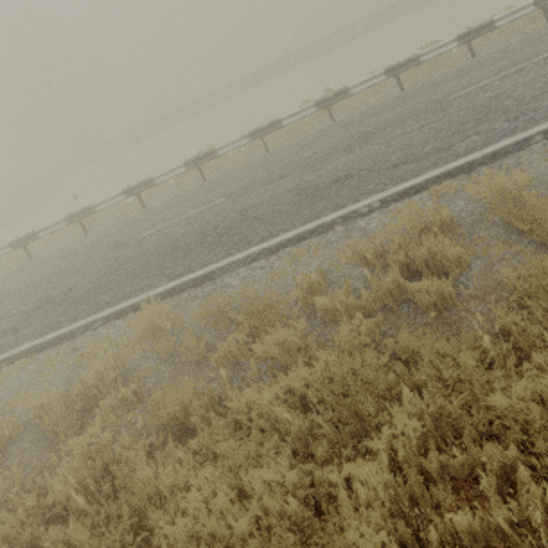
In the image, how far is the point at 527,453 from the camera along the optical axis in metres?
4.19

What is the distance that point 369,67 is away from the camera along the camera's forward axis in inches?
1127

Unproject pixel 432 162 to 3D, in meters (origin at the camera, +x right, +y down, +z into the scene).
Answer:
(2.46, -1.85, 9.55)

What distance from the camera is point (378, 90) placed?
703 inches

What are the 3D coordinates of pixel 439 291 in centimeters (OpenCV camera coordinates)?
(159, 12, 621)

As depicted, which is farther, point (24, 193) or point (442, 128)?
point (24, 193)

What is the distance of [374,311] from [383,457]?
227 cm

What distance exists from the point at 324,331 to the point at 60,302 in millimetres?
6519

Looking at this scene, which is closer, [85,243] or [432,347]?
[432,347]

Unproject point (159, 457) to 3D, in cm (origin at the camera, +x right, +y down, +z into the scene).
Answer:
(-120, 179, 605)

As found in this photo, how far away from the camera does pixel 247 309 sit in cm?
678

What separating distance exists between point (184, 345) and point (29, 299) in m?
6.71

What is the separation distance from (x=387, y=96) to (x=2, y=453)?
45.7ft

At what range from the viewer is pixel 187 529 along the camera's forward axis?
13.9 feet

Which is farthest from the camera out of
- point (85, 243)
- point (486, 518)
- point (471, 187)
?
point (85, 243)

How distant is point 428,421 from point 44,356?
694 cm

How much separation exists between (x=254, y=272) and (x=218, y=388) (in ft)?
9.96

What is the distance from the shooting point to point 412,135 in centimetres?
1109

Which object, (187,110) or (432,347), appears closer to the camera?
(432,347)

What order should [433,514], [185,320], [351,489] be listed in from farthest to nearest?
[185,320], [351,489], [433,514]
